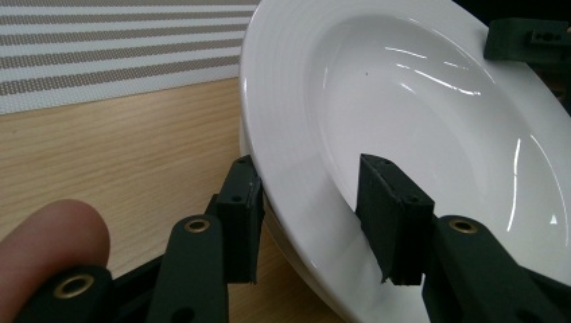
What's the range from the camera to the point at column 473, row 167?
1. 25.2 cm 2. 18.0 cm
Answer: 2
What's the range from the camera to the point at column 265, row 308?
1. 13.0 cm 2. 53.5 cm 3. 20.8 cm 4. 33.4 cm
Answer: 1
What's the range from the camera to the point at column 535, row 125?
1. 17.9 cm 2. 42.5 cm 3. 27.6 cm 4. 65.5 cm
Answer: 1
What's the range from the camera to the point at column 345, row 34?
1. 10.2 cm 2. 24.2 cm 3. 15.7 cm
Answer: 3
